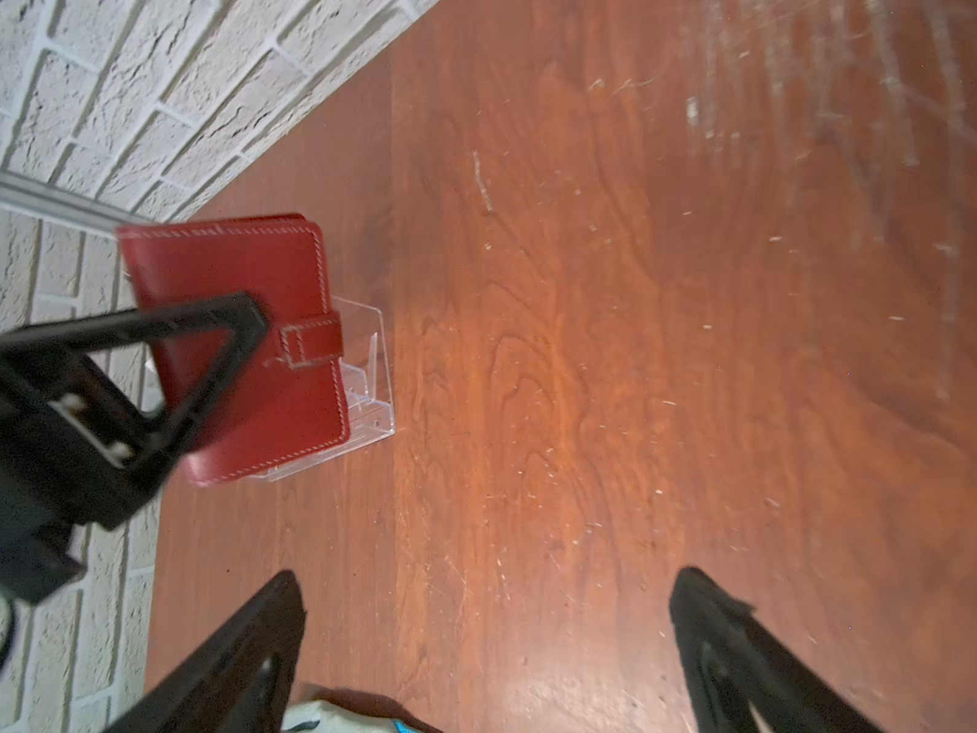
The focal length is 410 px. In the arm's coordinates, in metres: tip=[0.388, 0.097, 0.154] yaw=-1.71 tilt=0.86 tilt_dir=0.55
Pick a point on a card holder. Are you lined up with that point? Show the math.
Card holder: at (228, 266)
Where the gripper would land, going straight down: (653, 498)
Offset right in the picture ~ -0.126 m
Offset up in the picture ~ 0.099 m
Picture right, in the arm's axes = (cos(yaw), sin(yaw)) = (cos(-1.71), sin(-1.71)) = (-0.139, -0.990)
Picture up, in the arm's axes = (-sin(yaw), cos(yaw)) = (0.990, -0.139)
Move = offset right * picture right + offset up * picture up = -0.126 * (-0.139, -0.990) + 0.099 * (0.990, -0.139) = (0.116, 0.111) m
Goal = tip + move = (0.388, 0.097) + (0.116, 0.111) = (0.504, 0.208) m
Length of the move = sqrt(0.116**2 + 0.111**2) = 0.161 m
Lined up (within 0.02 m)? 0.161 >= 0.02, so no
